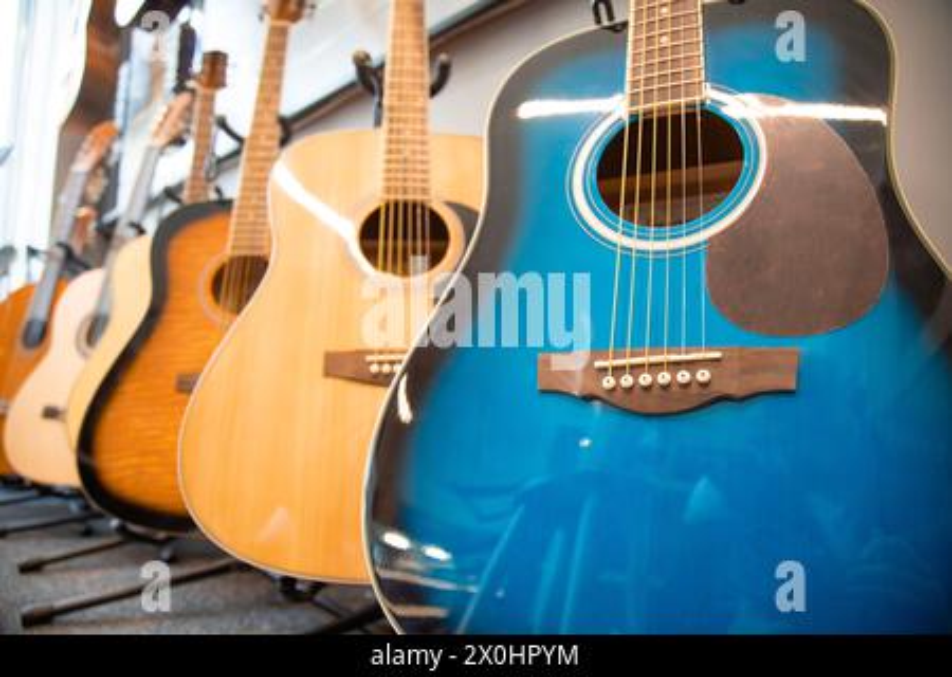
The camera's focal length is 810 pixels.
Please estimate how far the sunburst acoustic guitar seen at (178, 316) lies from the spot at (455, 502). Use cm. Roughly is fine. about 75 cm
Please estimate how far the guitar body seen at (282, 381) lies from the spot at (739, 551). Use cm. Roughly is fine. about 51 cm
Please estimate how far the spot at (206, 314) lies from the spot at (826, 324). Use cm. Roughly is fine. about 92 cm
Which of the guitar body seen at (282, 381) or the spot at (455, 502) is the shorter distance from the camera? the spot at (455, 502)
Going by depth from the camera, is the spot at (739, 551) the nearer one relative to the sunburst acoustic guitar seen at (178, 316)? yes
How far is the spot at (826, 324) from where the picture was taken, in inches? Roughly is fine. about 25 in
